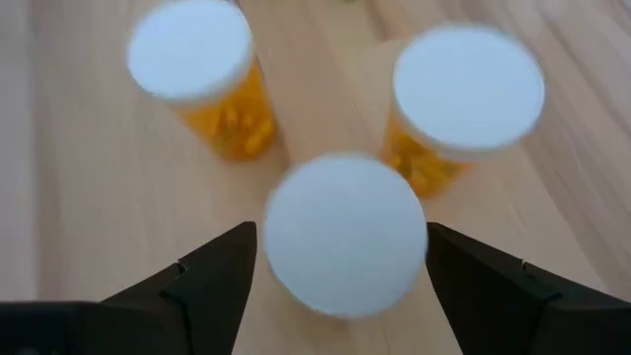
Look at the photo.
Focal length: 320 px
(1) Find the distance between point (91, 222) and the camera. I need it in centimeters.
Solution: 16.4 cm
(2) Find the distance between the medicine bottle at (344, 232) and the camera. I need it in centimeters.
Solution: 8.7 cm
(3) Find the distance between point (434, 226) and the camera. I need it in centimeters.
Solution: 10.3 cm
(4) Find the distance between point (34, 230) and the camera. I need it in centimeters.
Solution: 16.5 cm
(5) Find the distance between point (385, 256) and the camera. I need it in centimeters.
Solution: 8.4 cm
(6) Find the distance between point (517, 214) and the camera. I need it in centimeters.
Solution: 14.8 cm
